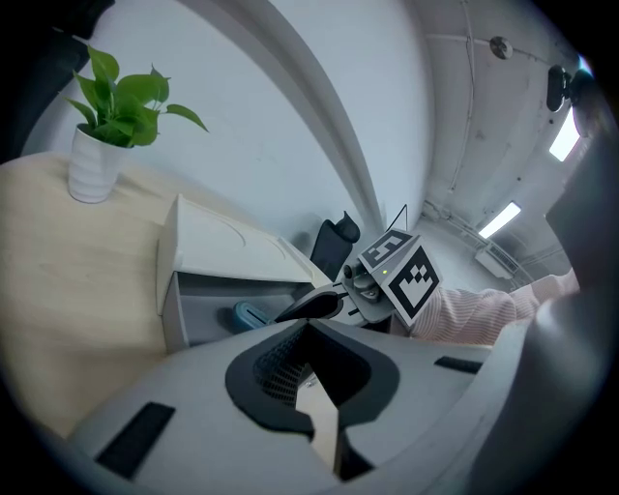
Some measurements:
Give me the range from the camera to the drawer located at (193, 300). Tell me briefly.
Answer: About 0.139 m.
So how far away from us is the spot at pixel (437, 180) in this picture? Tell me briefly.
Answer: Its depth is about 2.096 m.
What's the length of the vector from the drawer located at (193, 300) to the spot at pixel (433, 249)? Tell me briefly.
Answer: I'd say 4.468 m.
Give me the range from the camera to the spot at pixel (217, 267). Tell me briefly.
Answer: Looks like 0.129 m.
Is the spot at pixel (251, 124) farther from the camera than the spot at pixel (236, 281)? True or false?
Answer: True
How far does the spot at pixel (251, 124) sit from the spot at pixel (437, 180)? Tell me briefly.
Answer: Around 3.215 m.
Could you work out the distance between the spot at pixel (271, 109) and the spot at pixel (217, 267)? Tell me briefly.
Answer: Around 0.768 m.
